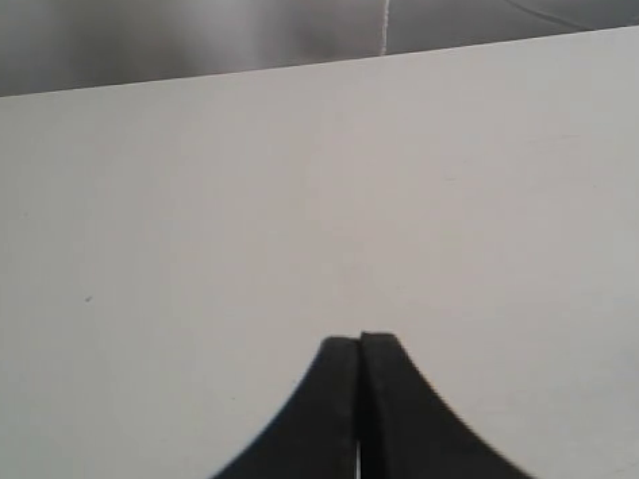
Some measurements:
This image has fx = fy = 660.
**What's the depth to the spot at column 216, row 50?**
64.6 centimetres

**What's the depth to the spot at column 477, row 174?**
46.1 centimetres

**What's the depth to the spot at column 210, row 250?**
44.9 centimetres

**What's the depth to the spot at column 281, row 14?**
62.7 centimetres

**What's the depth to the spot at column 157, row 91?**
60.1 centimetres

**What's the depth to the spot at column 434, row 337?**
36.4 centimetres

